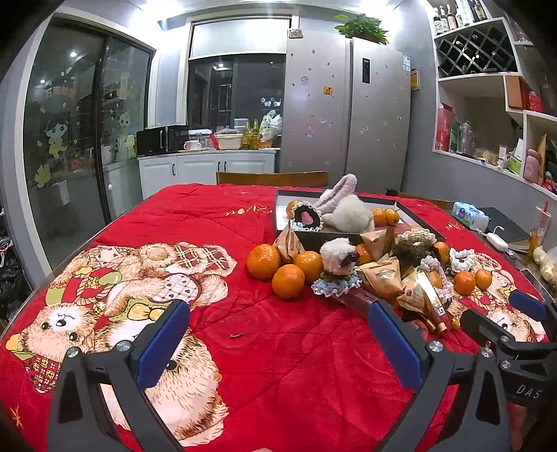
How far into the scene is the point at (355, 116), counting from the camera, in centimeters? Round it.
About 115cm from the camera.

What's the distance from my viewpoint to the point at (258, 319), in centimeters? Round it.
About 20cm.

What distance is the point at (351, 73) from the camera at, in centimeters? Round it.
101cm, roughly.

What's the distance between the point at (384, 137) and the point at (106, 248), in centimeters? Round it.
That's roughly 154cm.

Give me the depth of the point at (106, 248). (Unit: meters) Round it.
It's about 0.28m away.

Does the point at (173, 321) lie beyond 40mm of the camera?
Yes

